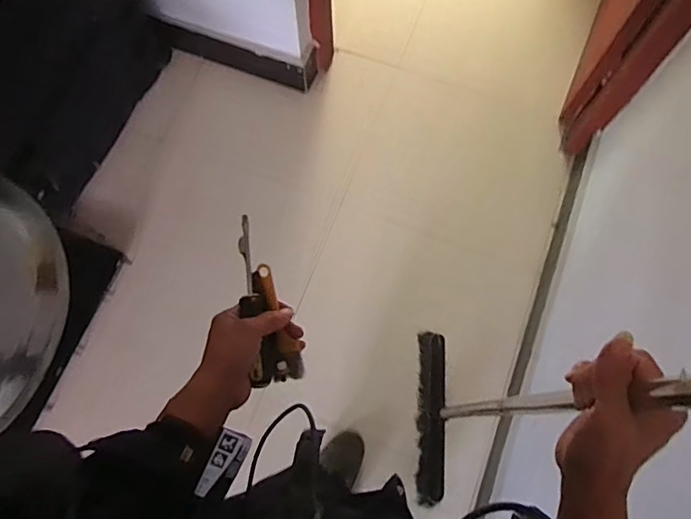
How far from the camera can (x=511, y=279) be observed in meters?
1.45

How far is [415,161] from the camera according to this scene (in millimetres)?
1550

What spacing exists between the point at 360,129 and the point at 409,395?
751mm

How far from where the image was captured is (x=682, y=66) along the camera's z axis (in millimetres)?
1055

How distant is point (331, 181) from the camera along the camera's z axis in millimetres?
1539

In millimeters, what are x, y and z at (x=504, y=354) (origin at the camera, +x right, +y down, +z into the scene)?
(405, 242, 1384)

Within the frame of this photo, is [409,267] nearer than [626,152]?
No

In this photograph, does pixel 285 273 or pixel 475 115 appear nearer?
pixel 285 273

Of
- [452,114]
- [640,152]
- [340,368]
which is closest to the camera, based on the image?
[640,152]

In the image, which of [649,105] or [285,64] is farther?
[285,64]

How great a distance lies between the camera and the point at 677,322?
75.0 cm

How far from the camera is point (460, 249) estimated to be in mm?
1485

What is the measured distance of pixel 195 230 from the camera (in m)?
1.52

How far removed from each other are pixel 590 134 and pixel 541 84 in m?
0.33

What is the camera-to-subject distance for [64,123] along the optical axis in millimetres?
1272

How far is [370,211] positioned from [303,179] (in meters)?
0.21

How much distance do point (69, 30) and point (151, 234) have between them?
53.7 cm

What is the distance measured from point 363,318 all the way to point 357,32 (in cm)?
91.1

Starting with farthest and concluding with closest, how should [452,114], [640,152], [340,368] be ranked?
[452,114] → [340,368] → [640,152]

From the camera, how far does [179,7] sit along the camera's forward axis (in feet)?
4.90

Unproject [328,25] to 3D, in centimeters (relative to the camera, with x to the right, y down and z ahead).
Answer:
(-4.7, -65.5, 152.2)

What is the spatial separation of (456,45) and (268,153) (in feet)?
2.42

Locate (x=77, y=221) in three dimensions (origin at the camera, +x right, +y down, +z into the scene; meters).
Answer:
(-0.728, -0.103, 1.472)
